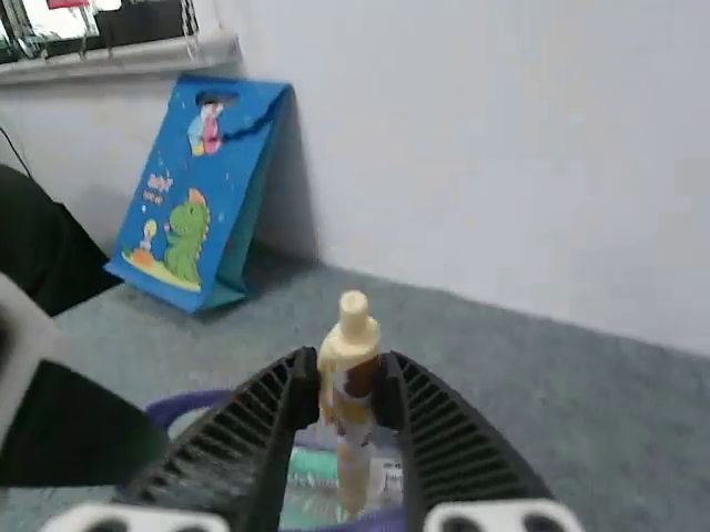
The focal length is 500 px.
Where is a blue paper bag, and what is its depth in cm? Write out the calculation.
Position in the image: (210, 187)
Opposite edges: (171, 303), (221, 77)
Apparent size = √((221 - 171)² + (303 - 77)²) = 231 px
Physical size ≈ 26.5 cm
Distance = focal length × physical size / apparent size = 500 × 26.5 / 231 = 57.4 cm
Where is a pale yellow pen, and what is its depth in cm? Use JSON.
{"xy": [352, 333], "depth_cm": 11.2}
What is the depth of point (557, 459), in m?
0.32
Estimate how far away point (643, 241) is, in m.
0.39
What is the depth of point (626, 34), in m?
0.34
